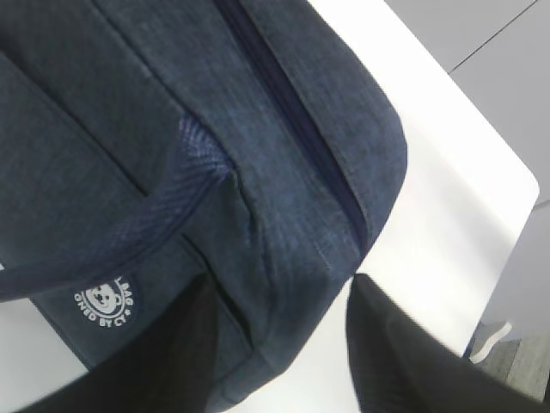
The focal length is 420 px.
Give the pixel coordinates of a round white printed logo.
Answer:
(108, 298)

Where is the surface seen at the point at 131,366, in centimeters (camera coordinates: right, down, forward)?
(-2.5, 3.1, 7.5)

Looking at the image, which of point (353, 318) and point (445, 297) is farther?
point (445, 297)

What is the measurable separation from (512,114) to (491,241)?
42.1 centimetres

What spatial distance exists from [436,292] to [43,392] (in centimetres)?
33.4

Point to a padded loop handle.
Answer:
(102,257)

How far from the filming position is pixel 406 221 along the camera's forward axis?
1.411 ft

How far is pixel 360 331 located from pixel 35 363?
0.694ft

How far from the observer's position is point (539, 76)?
737 millimetres

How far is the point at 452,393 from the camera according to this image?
0.066 meters

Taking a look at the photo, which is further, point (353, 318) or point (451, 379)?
point (353, 318)

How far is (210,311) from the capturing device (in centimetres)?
10.8

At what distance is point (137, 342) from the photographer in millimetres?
84

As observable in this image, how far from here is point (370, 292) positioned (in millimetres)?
105

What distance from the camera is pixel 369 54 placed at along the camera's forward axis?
516 mm

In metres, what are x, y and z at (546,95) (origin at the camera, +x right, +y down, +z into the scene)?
(0.471, -0.170, 0.742)

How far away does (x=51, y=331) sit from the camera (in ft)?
0.803

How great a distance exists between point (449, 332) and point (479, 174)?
0.221 metres

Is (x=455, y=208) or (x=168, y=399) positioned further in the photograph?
(x=455, y=208)
